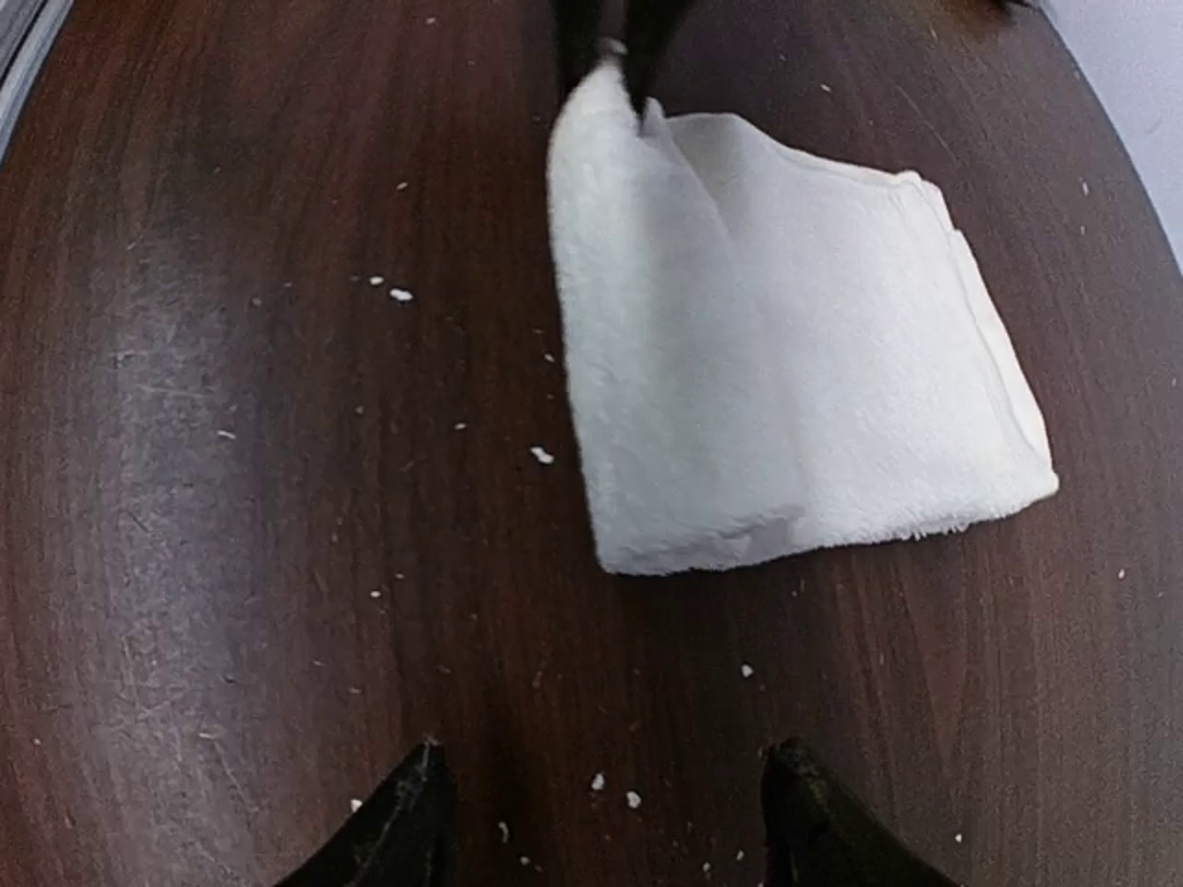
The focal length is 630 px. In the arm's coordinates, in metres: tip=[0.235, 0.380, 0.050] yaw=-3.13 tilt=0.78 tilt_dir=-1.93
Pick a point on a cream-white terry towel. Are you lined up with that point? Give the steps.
Cream-white terry towel: pixel (795, 374)
Spot straight below the gripper: (553, 740)
Gap right in the picture: about 0.056 m
Gap up in the picture: about 0.084 m
Picture right, in the arm's axes = (cos(yaw), sin(yaw)) = (cos(-3.13), sin(-3.13)) = (-1.000, -0.012)
Picture up, in the arm's axes = (-sin(yaw), cos(yaw)) = (0.012, -1.000)
Move = gap right * picture right + gap up * picture up = 0.056 * (-1.000, -0.012) + 0.084 * (0.012, -1.000) = (-0.055, -0.085) m
New position = tip + move = (0.235, 0.380) + (-0.055, -0.085) = (0.180, 0.295) m
Length of the move = sqrt((-0.055)^2 + (-0.085)^2) = 0.101 m
Lined up (within 0.02 m)? 0.101 >= 0.02, so no
